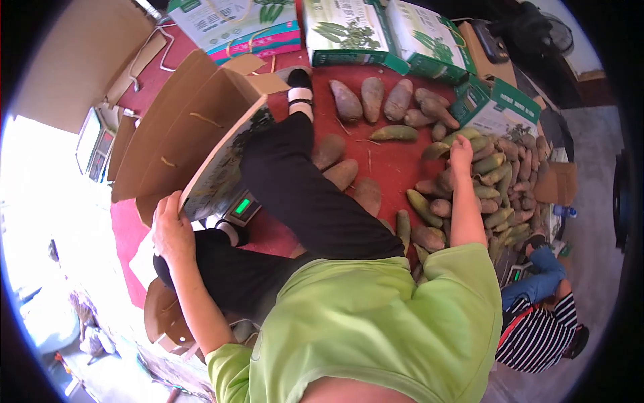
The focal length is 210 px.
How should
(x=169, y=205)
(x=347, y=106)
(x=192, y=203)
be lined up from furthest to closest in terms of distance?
1. (x=347, y=106)
2. (x=192, y=203)
3. (x=169, y=205)

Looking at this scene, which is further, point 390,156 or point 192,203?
point 390,156

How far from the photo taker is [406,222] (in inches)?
27.17

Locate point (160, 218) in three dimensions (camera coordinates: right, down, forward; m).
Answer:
(-0.234, 0.027, 0.245)

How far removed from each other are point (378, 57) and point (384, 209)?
1.855ft

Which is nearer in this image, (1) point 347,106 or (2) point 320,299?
(2) point 320,299

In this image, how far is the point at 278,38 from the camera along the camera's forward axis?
0.573 m

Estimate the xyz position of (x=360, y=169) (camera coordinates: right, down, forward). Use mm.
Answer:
(162, -113, 730)

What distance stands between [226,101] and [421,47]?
661mm

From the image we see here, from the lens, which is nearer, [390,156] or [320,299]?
[320,299]

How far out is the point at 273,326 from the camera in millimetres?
267

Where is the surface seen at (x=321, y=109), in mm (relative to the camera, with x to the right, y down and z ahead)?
(20, -322, 684)

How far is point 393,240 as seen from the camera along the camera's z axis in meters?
0.391

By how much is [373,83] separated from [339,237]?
54.5cm

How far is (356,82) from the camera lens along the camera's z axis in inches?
27.30

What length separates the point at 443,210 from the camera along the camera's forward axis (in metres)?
0.634

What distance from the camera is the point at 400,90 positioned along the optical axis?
0.620 metres

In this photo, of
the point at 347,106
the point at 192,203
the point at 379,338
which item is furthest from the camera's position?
the point at 347,106

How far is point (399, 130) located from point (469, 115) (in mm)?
291

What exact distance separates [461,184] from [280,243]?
630 millimetres

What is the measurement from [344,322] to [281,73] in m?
0.706

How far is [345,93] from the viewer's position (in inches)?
24.34

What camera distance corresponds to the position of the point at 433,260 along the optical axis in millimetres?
297
